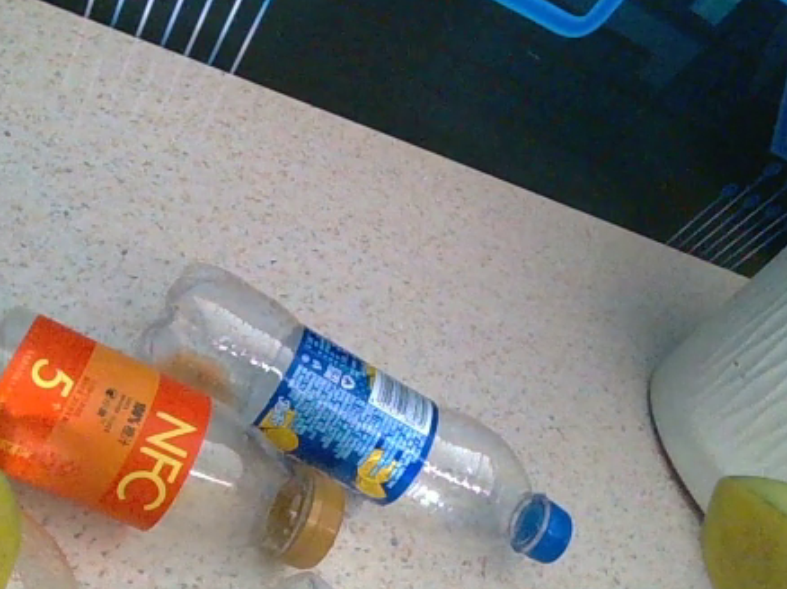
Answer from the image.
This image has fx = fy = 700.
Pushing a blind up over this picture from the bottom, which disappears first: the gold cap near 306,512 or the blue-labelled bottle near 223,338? The gold cap.
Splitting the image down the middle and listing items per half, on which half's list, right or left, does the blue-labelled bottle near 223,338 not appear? Right.
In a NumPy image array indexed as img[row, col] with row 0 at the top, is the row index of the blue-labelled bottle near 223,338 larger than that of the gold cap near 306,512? No.
